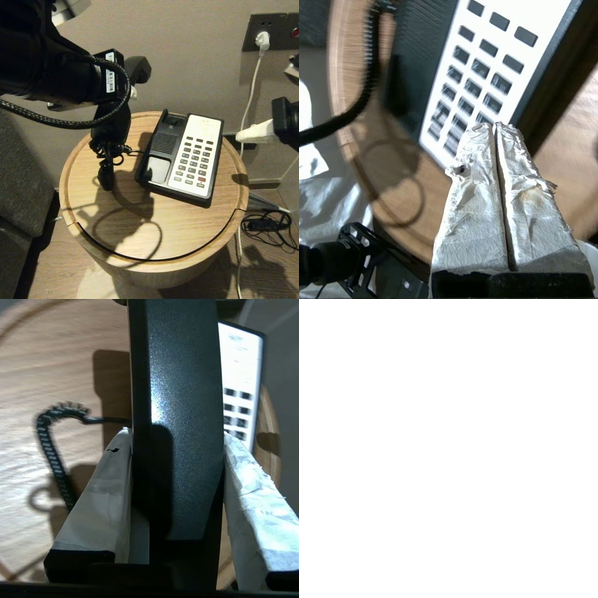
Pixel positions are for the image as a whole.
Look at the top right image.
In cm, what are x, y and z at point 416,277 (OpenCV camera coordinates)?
(-5.9, 24.4, 55.7)

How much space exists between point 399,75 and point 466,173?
7.41 inches

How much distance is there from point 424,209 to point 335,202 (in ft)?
1.927

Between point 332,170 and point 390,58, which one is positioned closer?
point 390,58

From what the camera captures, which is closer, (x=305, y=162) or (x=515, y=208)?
(x=515, y=208)

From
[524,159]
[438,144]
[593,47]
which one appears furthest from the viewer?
[438,144]

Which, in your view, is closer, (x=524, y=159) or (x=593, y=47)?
(x=524, y=159)

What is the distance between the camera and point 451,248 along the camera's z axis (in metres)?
0.076

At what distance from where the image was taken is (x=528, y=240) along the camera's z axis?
0.076 metres

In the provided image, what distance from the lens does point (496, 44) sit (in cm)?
18.3

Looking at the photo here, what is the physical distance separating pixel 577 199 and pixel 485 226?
0.466ft

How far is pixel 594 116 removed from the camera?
0.188 m

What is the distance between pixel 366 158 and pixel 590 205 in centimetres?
28.4

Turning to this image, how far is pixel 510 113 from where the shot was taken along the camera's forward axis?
185 millimetres

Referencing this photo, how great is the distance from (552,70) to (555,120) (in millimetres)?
48

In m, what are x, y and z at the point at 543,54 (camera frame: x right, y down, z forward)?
(0.055, -0.055, 0.164)

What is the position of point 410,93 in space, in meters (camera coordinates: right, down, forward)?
(-0.033, -0.049, 0.258)

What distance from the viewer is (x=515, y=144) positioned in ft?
0.345

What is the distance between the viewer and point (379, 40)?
1.058 feet

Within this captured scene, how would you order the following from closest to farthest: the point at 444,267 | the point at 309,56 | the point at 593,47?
the point at 444,267
the point at 593,47
the point at 309,56

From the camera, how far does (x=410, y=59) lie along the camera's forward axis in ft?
0.805

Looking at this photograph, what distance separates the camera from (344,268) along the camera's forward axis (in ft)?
2.107

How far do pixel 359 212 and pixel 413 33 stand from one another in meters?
0.736
